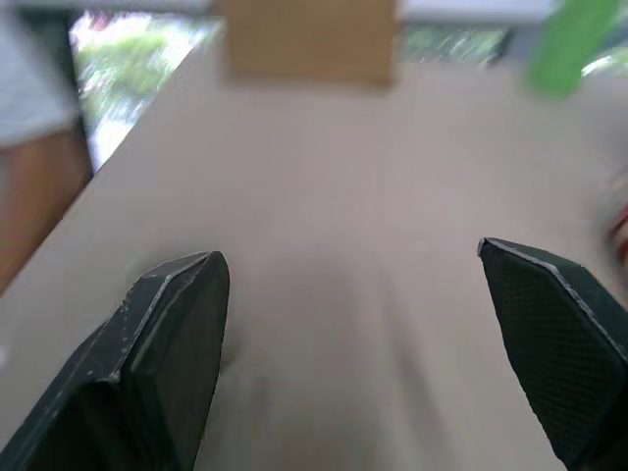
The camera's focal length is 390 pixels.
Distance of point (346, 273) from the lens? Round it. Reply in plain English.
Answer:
Along the camera's viewing axis, point (346, 273) is 23 cm out.
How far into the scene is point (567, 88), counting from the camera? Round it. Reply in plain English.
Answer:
Point (567, 88) is at a depth of 45 cm.
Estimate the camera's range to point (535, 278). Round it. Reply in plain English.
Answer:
In camera coordinates, point (535, 278) has a depth of 8 cm.
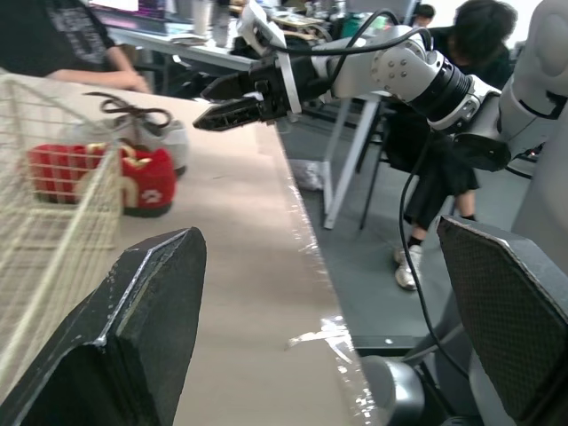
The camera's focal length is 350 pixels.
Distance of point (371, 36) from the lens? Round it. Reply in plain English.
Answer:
Along the camera's viewing axis, point (371, 36) is 36 cm out.
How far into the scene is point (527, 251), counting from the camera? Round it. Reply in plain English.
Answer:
Point (527, 251) is at a depth of 7 cm.
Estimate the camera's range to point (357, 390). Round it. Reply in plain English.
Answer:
In camera coordinates, point (357, 390) has a depth of 25 cm.
